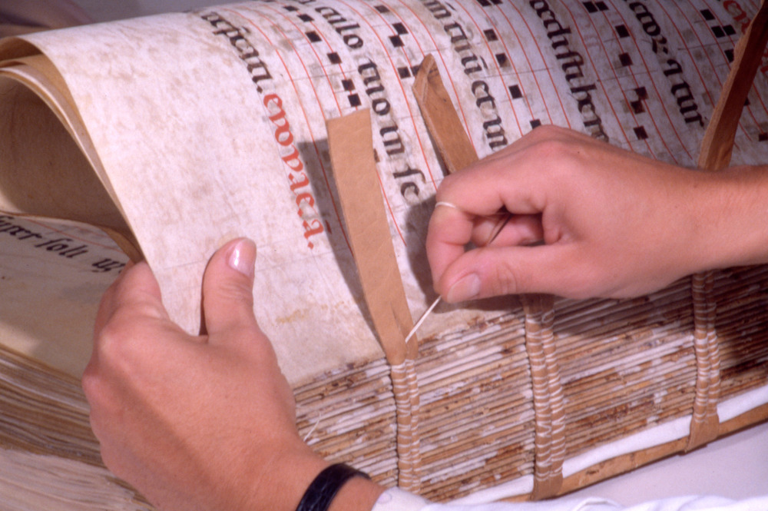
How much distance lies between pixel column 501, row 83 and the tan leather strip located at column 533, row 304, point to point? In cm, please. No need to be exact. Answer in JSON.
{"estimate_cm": 12}
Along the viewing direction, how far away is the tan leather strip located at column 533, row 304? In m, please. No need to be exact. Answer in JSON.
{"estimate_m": 0.49}
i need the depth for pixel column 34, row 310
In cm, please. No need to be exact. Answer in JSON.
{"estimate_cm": 50}
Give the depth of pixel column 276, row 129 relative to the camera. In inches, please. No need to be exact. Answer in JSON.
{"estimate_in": 18}
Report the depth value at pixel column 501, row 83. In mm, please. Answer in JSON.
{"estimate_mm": 504}
